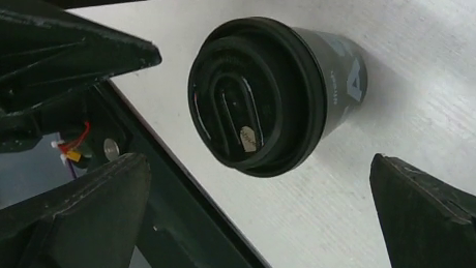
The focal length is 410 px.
Prompt: How far off is the black lid at (x=255, y=77) from whoever took this picture, in cm? Number only.
Response: 20.5

Prompt: Does the hand's line of travel pass the black lid at (x=255, y=77) at a distance of 1 cm or less?
Response: No

